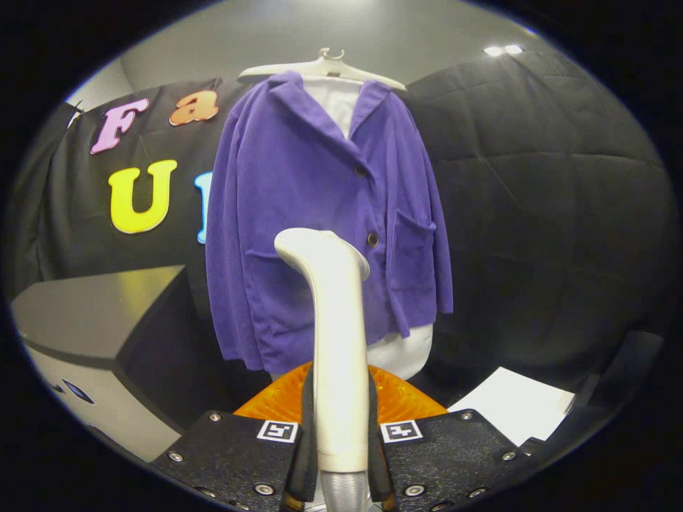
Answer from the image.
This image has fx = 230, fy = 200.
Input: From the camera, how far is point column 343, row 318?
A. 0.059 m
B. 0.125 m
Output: B
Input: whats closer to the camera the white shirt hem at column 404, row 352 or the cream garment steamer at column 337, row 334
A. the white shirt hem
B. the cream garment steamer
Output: B
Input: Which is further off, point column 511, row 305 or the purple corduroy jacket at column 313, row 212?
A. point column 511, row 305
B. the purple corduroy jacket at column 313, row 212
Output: A
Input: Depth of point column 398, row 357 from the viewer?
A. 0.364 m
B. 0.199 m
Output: A
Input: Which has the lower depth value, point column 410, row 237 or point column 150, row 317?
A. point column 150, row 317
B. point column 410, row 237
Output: A
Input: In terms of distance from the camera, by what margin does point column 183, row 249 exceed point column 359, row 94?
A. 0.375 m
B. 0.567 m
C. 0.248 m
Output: A
